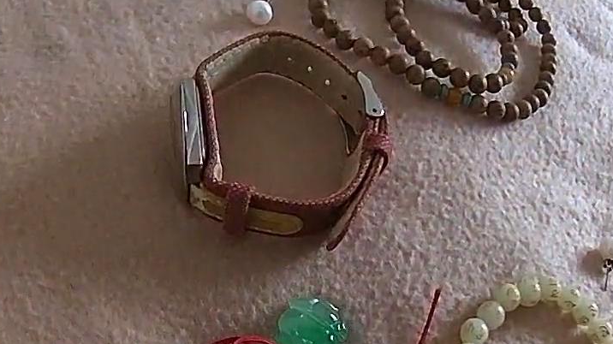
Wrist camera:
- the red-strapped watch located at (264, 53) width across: 6 cm
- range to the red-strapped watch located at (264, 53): 15 cm
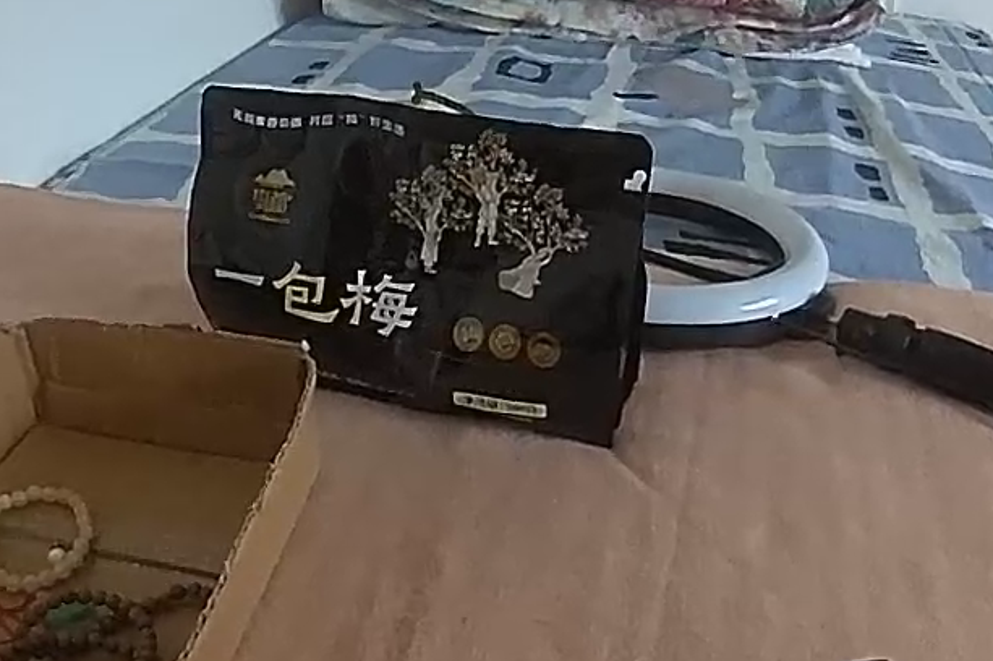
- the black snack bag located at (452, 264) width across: 15 cm
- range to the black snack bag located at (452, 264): 48 cm
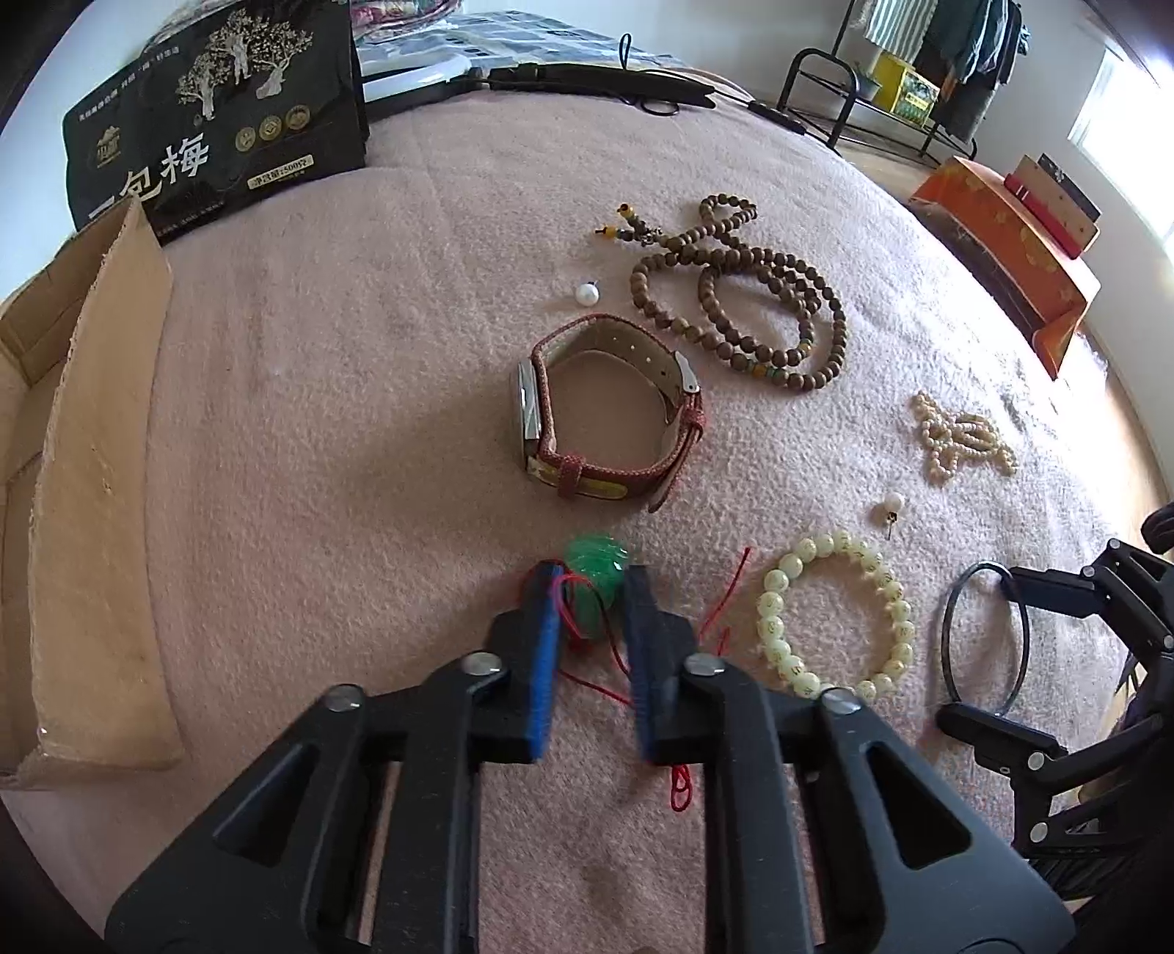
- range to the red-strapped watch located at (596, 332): 14 cm
